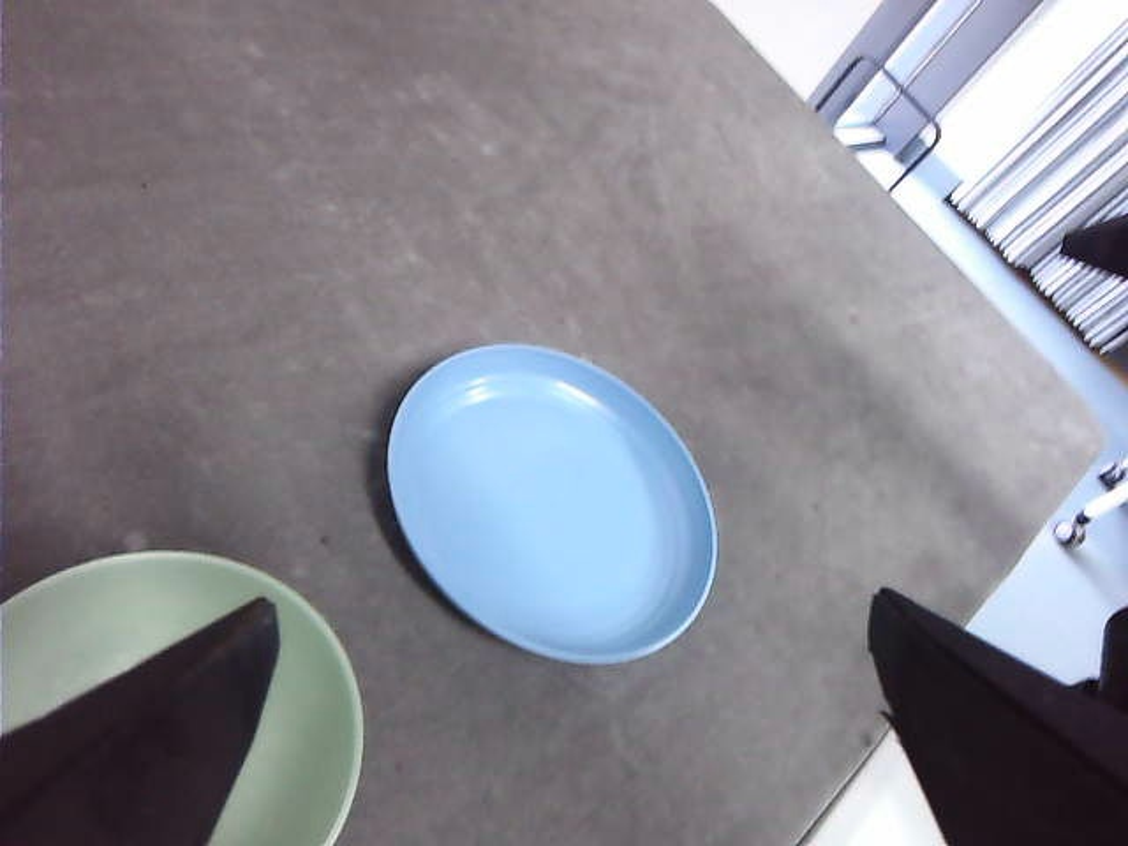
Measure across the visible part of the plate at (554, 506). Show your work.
True size ~ 19.7 cm
Edge pixels: (424, 375), (681, 632)
Size in pixels = sqrt((681 - 424)**2 + (632 - 375)**2) = 363 px
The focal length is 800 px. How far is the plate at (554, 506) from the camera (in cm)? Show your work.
Distance from the camera = focal length * true size / size in pixels = 800 * 19.7 / 363 = 43.4 cm
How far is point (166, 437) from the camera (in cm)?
38.0
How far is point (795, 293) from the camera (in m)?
0.735
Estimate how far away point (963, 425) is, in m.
0.739
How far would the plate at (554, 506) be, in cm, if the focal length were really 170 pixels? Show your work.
Distance from the camera = focal length * true size / size in pixels = 170 * 19.7 / 363 = 9.2 cm
